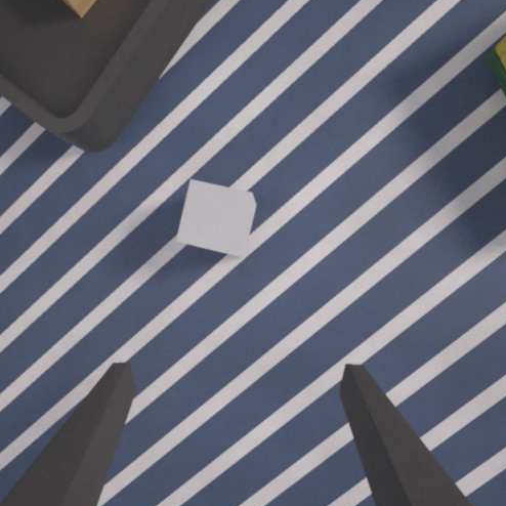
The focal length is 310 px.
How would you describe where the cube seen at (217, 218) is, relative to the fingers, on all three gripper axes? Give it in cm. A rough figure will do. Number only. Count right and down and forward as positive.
(-1, -3, +7)

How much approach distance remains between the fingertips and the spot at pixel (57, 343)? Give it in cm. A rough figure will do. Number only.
7

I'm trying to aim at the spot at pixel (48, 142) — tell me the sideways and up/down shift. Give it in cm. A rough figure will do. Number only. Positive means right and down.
(-11, -5)

